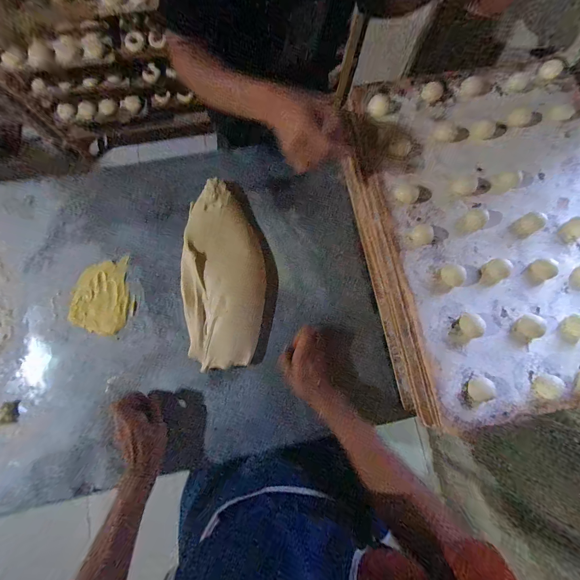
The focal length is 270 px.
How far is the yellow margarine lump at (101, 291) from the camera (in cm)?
52.5
